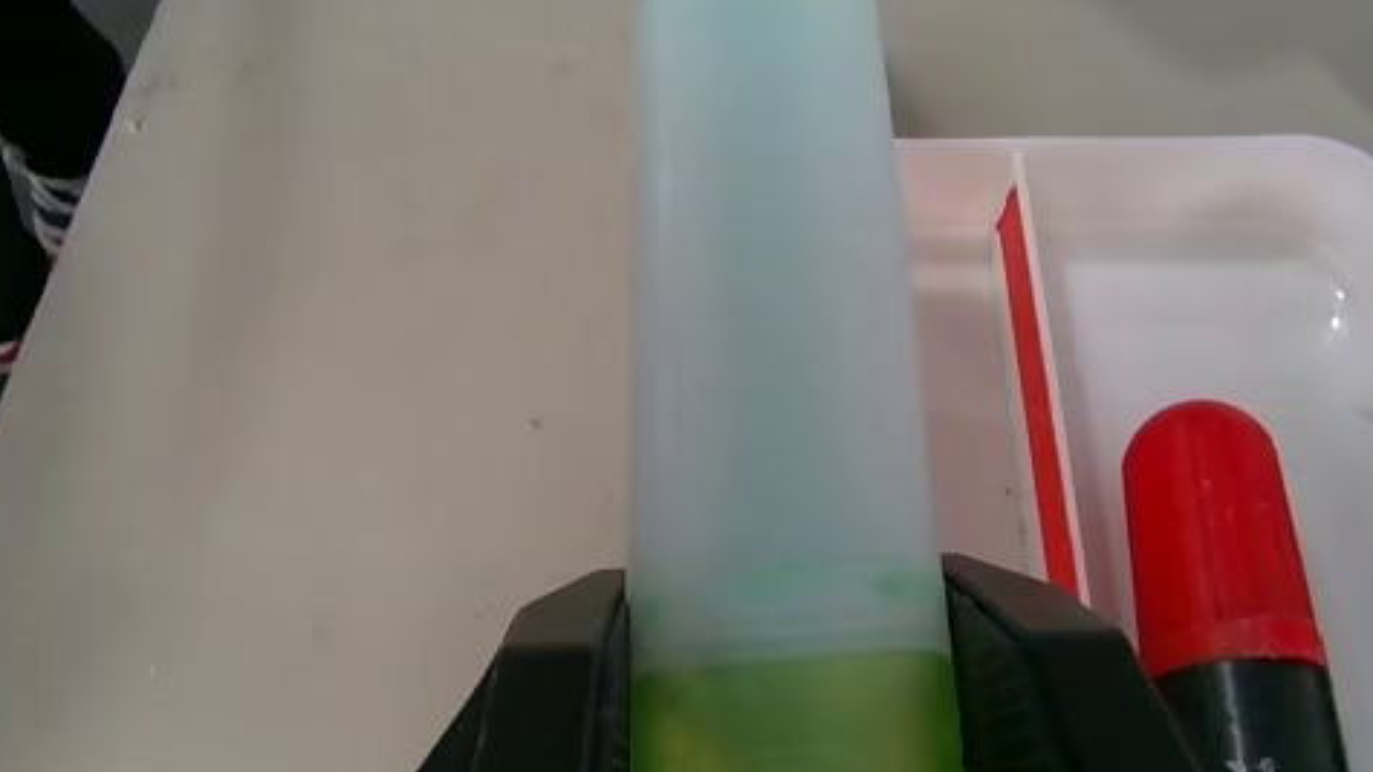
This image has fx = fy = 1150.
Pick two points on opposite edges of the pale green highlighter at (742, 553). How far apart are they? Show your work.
Real size ≈ 2.4 cm
Edges: (631, 554), (934, 553)
Apparent size = √((934 - 631)² + (554 - 553)²) = 303 px
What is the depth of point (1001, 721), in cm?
7.6
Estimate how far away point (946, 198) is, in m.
0.138
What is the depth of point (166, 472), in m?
0.145
